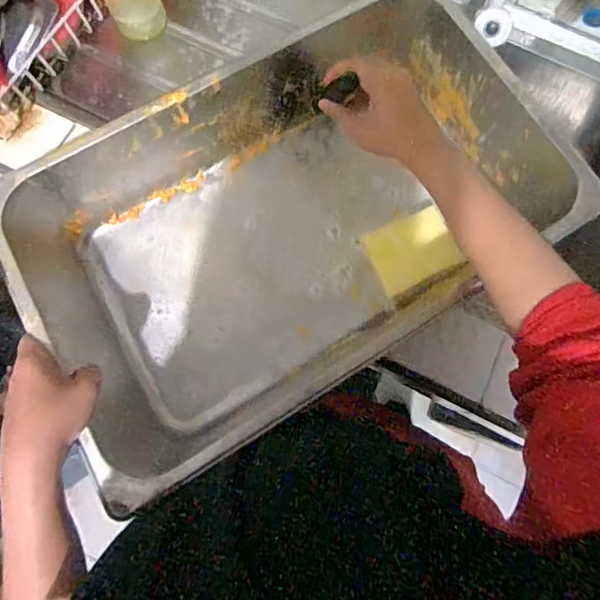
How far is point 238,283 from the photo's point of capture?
0.619 m

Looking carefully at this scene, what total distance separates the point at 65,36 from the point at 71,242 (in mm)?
288

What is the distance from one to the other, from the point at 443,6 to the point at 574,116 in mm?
400

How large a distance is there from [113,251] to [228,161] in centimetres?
17.8

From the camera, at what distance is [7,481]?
0.425 metres

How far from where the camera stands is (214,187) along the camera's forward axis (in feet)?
2.084

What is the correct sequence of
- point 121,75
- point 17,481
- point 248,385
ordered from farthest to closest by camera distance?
point 121,75
point 248,385
point 17,481

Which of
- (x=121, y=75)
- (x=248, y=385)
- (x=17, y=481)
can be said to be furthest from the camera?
(x=121, y=75)

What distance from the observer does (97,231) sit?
0.626 m

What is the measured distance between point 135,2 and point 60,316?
413 mm

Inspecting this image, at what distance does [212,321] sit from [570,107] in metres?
0.646

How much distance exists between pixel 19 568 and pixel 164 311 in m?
0.270

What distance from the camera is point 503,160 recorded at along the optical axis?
1.897 ft

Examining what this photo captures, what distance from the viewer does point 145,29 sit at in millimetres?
669

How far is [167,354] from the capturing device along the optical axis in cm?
61.2

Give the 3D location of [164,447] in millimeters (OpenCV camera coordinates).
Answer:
(-139, 143, 579)

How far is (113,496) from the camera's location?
455 mm

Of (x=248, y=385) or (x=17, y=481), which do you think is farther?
(x=248, y=385)

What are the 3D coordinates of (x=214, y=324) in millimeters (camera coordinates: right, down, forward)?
(-97, 19, 614)

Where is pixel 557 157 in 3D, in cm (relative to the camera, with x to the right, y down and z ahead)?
(26.3, -14.9, 49.7)

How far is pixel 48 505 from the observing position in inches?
17.04

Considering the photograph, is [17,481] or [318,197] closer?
[17,481]
